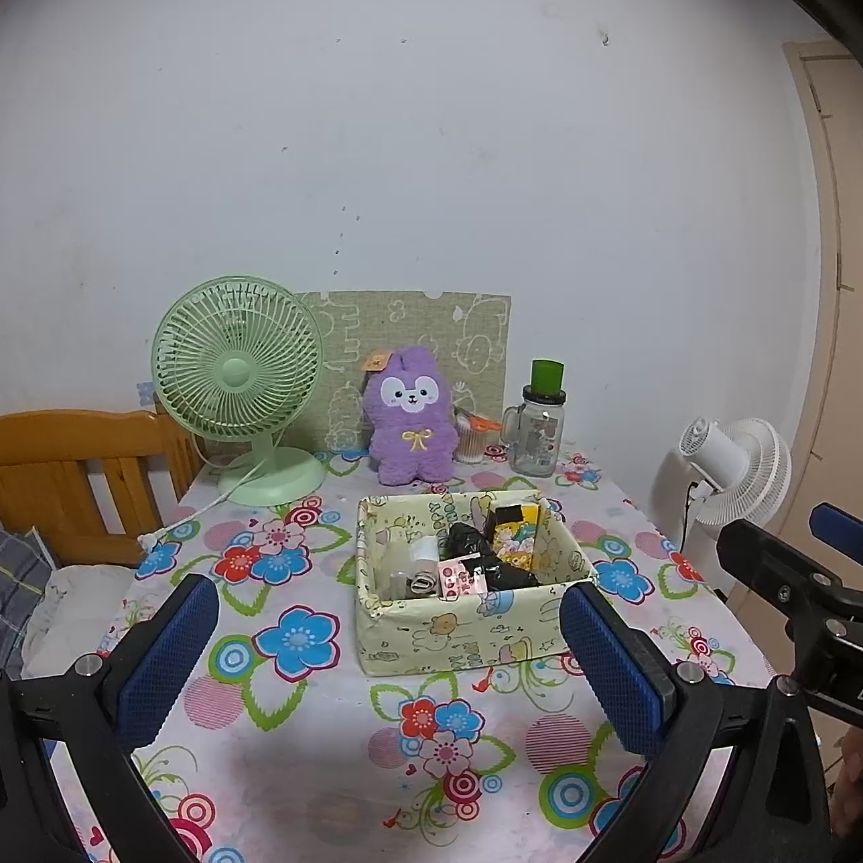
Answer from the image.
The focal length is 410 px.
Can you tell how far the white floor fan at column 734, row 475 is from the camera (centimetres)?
~63.3 centimetres

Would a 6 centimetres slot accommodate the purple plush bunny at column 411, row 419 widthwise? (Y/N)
N

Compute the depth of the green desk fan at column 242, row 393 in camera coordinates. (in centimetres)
~46.6 centimetres

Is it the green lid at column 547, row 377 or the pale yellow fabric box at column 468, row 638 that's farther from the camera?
The green lid

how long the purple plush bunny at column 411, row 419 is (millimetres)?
~221 millimetres

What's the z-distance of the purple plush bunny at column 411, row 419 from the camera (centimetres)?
~61.9 centimetres

